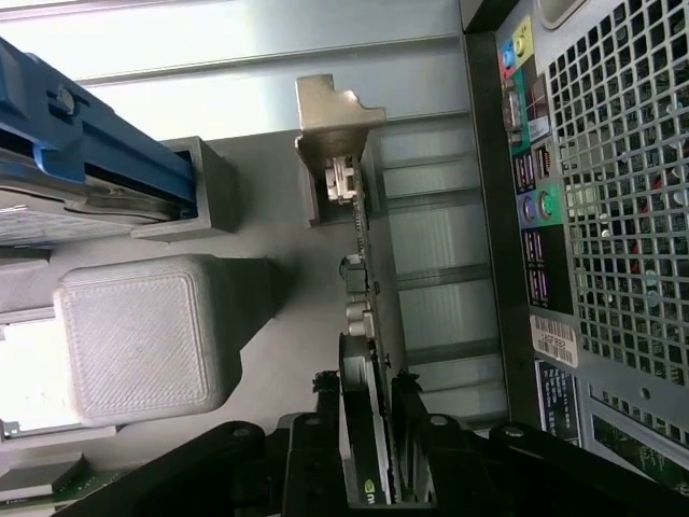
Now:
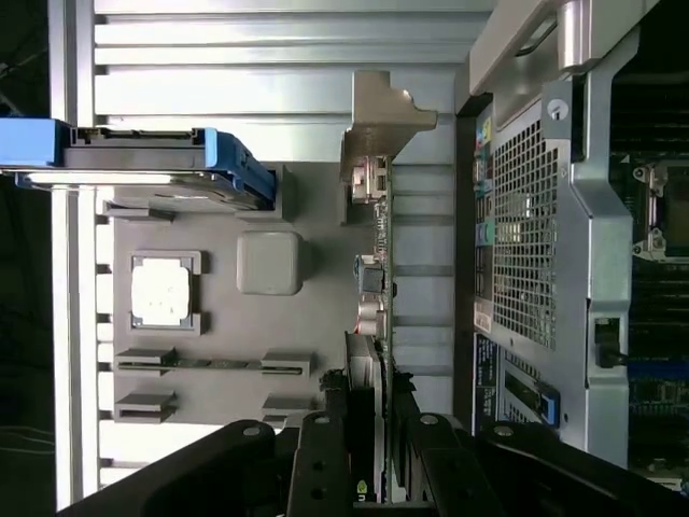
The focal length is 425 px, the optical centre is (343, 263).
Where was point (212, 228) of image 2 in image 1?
[113, 260]
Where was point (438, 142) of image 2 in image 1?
[442, 82]
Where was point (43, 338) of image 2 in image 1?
out of view
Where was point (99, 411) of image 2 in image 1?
out of view
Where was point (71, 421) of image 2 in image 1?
out of view
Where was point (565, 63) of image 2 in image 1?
out of view
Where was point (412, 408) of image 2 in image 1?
on the gripper
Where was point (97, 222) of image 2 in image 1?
out of view
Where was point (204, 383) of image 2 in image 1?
hidden
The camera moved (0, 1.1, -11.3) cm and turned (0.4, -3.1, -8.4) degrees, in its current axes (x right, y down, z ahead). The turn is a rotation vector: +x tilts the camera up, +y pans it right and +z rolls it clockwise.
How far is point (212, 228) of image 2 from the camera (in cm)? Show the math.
Match in image 1: (113, 260)
Lens distortion: small
Without the rotation = (113, 260) rotated by (-0.4, 3.1, 8.4) degrees = (144, 232)
Disparity in x = 144 - 212 = -68 px
Pixels from centre = 144 - 343 = -199 px
Depth = (focal length * move right - pixels from centre * move ahead) / disparity = (425 * 0 - (-199) * (-11.3)) / (-68) = (0 - 2248.7) / (-68) = -2248.7 / (-68) = 33.1 cm
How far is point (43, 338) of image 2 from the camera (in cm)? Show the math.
Match in image 1: out of view, so can't triangulate
Depth by eye ~ 113.7 cm
